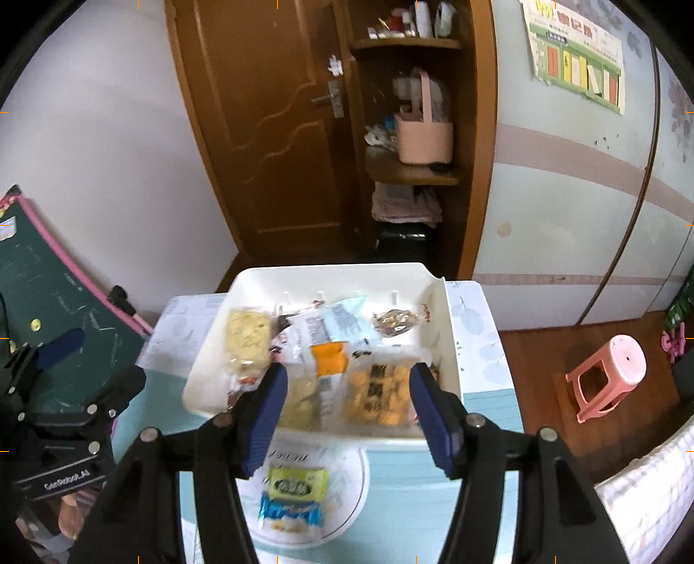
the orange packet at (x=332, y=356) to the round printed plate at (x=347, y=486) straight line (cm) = 16
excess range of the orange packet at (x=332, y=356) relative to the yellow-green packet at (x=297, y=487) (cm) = 9
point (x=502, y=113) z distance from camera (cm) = 45
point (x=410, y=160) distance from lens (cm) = 74
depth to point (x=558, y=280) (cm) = 82
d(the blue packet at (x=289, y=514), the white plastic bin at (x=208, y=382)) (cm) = 19
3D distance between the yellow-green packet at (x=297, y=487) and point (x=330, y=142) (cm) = 131
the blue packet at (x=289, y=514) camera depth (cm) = 21
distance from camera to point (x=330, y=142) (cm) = 113
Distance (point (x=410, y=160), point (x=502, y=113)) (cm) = 34
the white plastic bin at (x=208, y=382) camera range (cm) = 30
